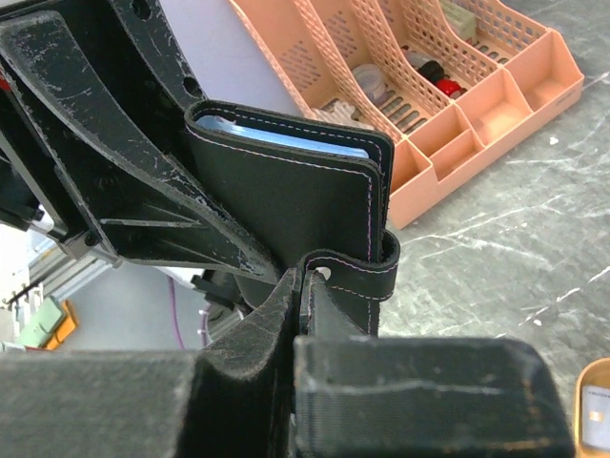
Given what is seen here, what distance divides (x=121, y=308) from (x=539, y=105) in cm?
78.4

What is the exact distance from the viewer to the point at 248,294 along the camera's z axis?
0.199 m

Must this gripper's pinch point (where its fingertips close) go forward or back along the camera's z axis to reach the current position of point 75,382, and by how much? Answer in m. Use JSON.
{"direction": "back", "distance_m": 0.117}

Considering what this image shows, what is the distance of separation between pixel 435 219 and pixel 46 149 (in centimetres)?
51.5

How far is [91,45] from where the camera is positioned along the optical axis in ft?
0.503

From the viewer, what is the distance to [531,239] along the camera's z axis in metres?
0.519

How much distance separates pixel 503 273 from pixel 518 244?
0.043 m

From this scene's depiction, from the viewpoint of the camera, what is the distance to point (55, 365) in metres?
0.034

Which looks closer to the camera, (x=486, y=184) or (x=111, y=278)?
(x=486, y=184)

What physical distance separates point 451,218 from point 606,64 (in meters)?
0.321

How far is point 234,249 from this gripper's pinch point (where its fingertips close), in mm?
36

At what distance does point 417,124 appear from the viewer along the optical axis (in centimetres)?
66.9

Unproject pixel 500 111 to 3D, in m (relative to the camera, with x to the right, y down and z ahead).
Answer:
(0.286, -0.172, 0.589)

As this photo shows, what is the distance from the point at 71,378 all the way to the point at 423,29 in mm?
734

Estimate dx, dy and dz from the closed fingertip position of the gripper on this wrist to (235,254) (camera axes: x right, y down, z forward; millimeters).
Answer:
(-29, -8, 21)

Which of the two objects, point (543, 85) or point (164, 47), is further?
point (543, 85)

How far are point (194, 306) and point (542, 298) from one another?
0.525 metres

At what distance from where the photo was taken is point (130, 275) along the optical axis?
814 mm

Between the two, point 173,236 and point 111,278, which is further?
point 111,278

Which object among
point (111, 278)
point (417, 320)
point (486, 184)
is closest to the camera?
point (417, 320)

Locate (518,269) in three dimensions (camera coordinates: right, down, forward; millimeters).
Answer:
(271, 51, 511)

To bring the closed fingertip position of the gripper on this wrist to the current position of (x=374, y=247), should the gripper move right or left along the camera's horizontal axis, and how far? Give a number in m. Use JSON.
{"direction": "right", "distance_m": 0.022}

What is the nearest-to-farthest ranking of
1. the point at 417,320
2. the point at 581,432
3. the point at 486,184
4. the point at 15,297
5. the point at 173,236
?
1. the point at 173,236
2. the point at 581,432
3. the point at 417,320
4. the point at 486,184
5. the point at 15,297

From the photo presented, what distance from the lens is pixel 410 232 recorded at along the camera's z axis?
598 millimetres

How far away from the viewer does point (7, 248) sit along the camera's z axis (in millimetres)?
1052

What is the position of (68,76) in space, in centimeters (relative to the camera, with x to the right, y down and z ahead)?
(-7.8, -5.0, 13.8)

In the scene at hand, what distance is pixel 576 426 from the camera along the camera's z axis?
0.399m
